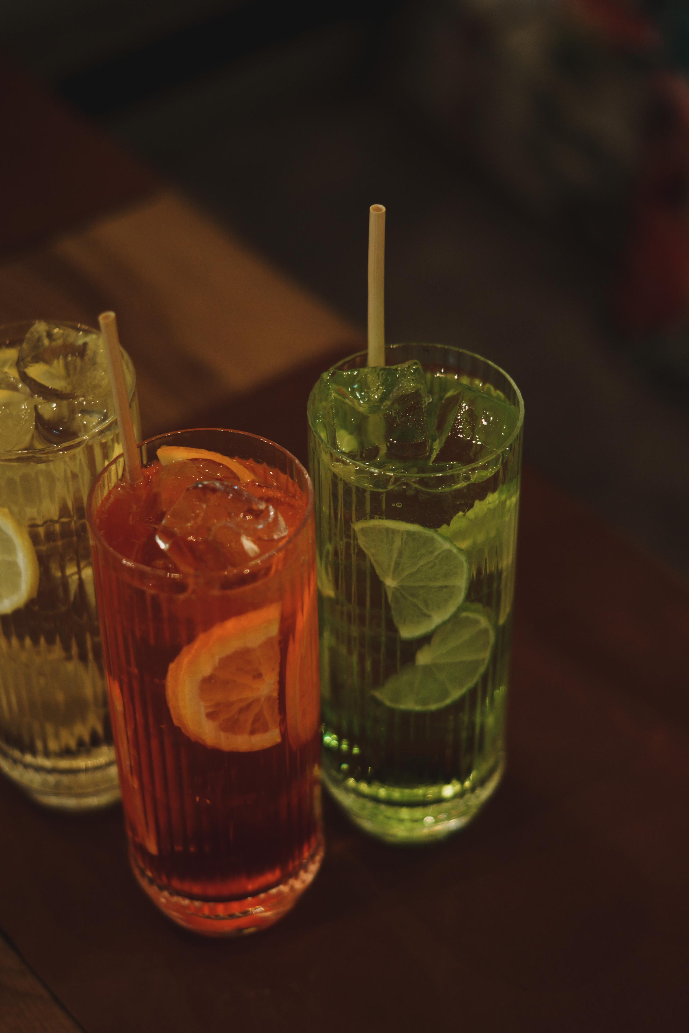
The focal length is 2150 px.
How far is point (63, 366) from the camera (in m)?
0.654
